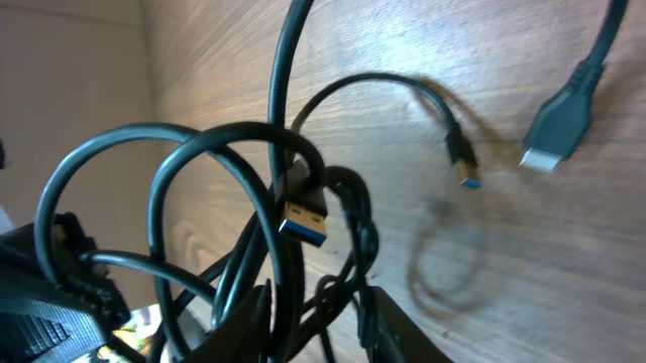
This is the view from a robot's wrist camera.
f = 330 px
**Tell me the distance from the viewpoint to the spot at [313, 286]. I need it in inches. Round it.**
14 inches from the camera.

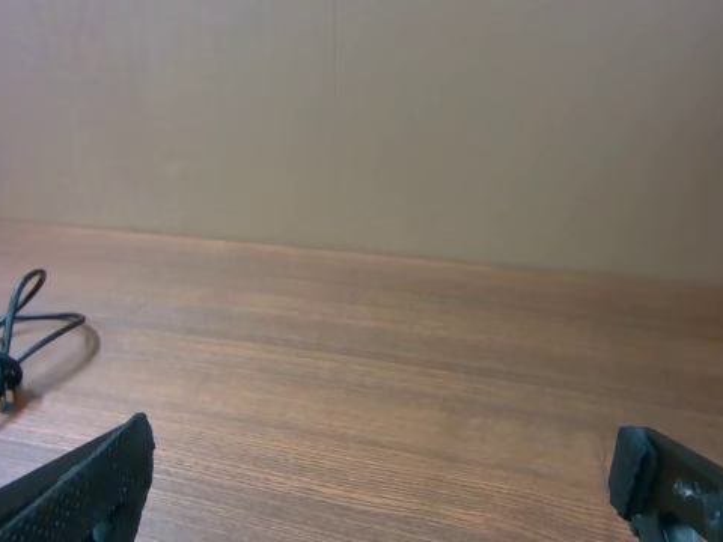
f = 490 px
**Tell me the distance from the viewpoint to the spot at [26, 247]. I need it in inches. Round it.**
27 inches from the camera.

